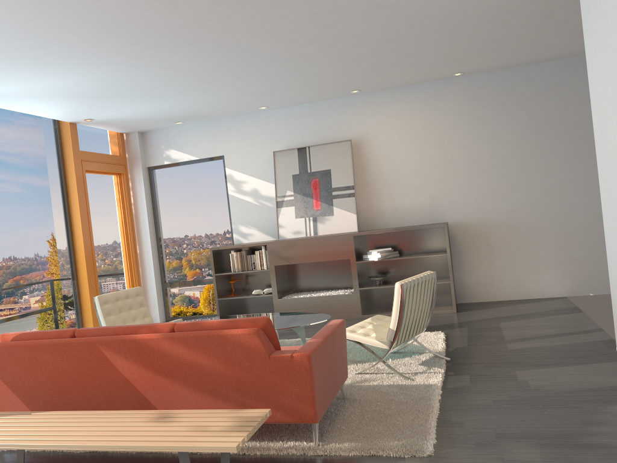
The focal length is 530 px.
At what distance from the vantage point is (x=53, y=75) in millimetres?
5400

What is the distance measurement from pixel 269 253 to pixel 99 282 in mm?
2608

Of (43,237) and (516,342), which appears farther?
(43,237)

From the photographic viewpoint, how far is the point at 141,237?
345 inches

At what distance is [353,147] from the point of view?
310 inches

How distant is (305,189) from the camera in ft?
25.7

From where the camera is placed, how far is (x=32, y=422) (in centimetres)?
330

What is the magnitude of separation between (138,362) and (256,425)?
3.34 feet

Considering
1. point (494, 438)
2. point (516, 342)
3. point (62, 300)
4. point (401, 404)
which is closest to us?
point (494, 438)

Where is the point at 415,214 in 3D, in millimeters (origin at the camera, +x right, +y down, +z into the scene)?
(1533, -171, 7658)

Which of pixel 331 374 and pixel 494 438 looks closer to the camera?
pixel 494 438

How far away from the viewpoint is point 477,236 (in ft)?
24.4

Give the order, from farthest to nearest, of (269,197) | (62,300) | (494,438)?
1. (269,197)
2. (62,300)
3. (494,438)

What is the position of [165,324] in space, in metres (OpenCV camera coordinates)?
(-0.92, 0.63, 3.43)

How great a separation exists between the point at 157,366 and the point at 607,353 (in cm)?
368

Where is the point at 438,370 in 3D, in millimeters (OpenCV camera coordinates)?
(1089, 1199, 4461)

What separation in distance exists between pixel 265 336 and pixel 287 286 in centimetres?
431

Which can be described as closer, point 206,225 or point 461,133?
point 461,133

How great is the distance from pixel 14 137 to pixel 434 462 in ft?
20.8

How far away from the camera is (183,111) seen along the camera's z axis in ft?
25.0

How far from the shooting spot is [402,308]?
4.28m

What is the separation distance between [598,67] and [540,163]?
3796 mm

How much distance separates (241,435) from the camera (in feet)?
8.94
